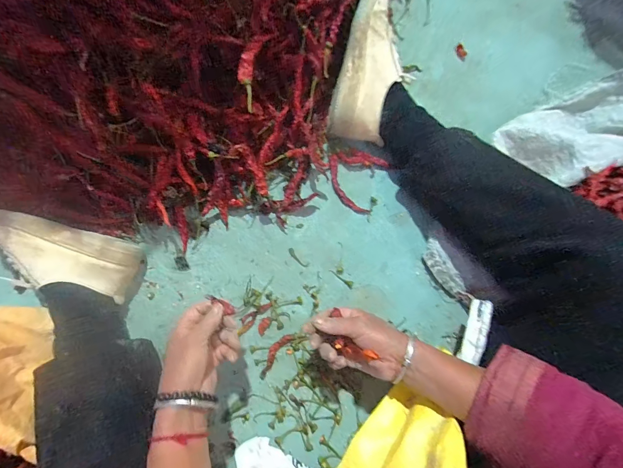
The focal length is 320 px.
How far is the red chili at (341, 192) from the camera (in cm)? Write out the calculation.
Edges: (329, 156), (365, 215)
Actual size ≈ 10.8 cm
Size in pixels = sqrt((365 - 329)^2 + (215 - 156)^2) = 69 px
Distance from the camera = focal length * actual size / size in pixels = 320 * 10.8 / 69 = 50.1 cm
